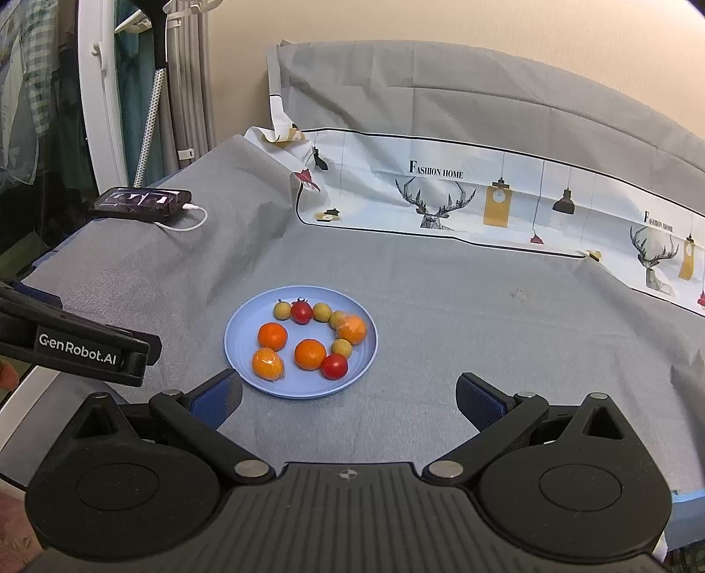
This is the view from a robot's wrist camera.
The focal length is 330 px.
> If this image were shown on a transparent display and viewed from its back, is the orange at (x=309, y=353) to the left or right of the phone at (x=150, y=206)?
left
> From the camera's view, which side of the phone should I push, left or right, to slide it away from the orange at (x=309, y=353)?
right
